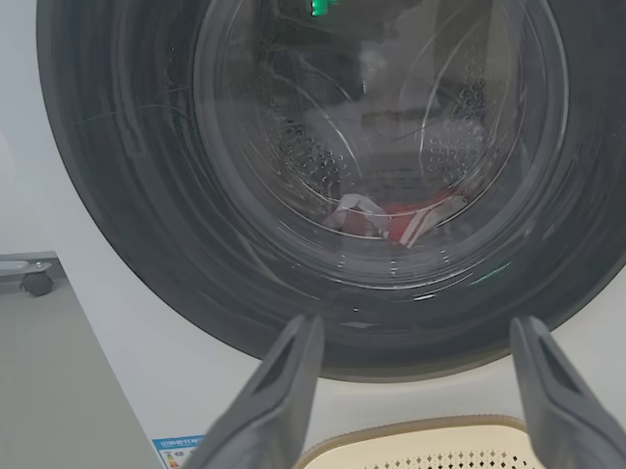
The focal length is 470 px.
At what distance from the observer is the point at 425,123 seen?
45.4cm

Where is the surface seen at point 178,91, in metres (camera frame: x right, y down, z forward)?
(-0.099, -0.107, 0.401)

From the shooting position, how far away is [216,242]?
422 mm

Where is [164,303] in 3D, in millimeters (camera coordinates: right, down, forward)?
(-134, 66, 468)

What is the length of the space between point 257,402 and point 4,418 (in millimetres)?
952

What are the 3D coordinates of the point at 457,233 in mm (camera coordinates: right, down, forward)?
(141, -1, 453)

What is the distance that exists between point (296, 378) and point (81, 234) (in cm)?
40.1

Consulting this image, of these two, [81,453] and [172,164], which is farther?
[81,453]

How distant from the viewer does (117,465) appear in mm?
707

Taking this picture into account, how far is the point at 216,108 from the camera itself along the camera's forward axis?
0.416 meters

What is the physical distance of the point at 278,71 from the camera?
0.433 m

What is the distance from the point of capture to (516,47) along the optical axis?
14.85 inches

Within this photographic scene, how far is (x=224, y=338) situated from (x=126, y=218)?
0.127 metres

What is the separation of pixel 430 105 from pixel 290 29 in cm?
13.7

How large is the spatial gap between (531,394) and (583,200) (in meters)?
0.350

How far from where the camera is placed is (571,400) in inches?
2.65

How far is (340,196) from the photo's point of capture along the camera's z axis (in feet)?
1.677

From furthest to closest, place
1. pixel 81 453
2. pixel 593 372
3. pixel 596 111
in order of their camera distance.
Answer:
pixel 81 453
pixel 593 372
pixel 596 111

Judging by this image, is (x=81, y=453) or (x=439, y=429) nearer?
(x=439, y=429)

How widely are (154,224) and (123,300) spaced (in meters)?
0.104

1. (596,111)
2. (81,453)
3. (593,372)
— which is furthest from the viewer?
(81,453)

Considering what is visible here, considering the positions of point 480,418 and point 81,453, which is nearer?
point 480,418

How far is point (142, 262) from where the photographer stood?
411 millimetres
